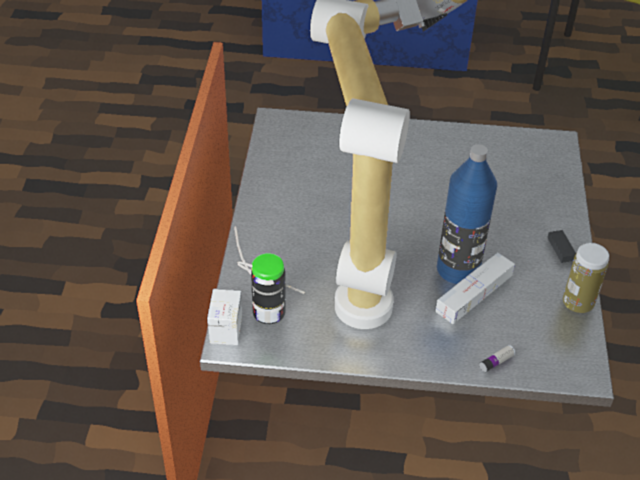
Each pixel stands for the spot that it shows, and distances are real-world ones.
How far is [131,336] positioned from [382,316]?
1.048m

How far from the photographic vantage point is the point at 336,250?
6.640 ft

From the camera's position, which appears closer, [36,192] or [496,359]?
[496,359]

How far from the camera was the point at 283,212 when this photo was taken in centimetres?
209.9

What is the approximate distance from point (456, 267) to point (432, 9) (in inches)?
20.69

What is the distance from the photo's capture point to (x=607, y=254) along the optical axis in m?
1.838

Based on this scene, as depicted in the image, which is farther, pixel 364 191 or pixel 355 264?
pixel 355 264

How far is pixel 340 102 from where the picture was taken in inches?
135.44

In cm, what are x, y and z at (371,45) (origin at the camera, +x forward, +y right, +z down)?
(353.9, 18.4, -69.4)

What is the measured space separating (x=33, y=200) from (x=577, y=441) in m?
1.751

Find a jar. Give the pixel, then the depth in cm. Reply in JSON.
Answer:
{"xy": [268, 288], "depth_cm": 180.4}

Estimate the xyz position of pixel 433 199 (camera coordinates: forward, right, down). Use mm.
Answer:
(2137, 244, -87)

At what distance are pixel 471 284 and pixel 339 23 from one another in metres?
0.556

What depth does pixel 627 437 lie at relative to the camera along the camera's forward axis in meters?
2.502

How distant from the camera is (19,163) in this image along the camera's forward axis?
10.440 feet

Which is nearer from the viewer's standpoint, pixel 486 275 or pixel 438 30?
pixel 486 275

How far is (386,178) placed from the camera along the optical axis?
5.332 ft

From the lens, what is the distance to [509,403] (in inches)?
101.07
